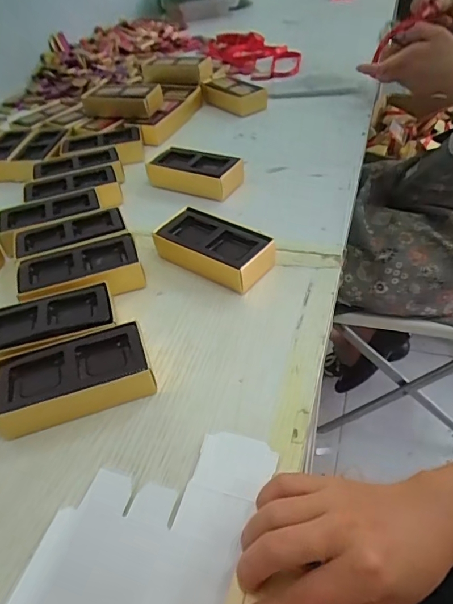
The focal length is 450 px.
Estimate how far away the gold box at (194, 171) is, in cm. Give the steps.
Edges: (146, 165), (243, 181)
Real size ≈ 12.2 cm
Size in the image = √((243 − 146)² + (181 − 165)²) = 98 px
Depth = focal length × real size / size in the image = 450 × 12.2 / 98 = 56.0 cm
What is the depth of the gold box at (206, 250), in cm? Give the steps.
Edges: (162, 225), (267, 272)
Real size ≈ 11.5 cm
Size in the image = √((267 − 162)² + (272 − 225)²) = 115 px
Depth = focal length × real size / size in the image = 450 × 11.5 / 115 = 45.0 cm
